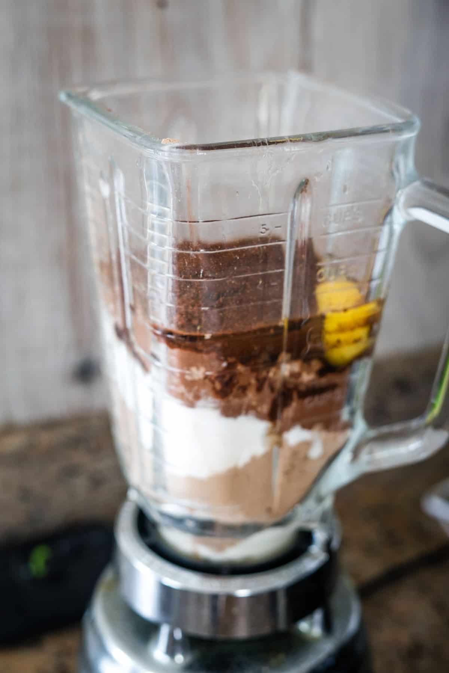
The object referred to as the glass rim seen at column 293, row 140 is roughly 149mm long.
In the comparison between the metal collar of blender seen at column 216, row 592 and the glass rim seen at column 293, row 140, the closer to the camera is the glass rim.
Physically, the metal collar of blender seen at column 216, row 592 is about 93mm in length.
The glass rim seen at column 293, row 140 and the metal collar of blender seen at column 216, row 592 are 210mm apart.
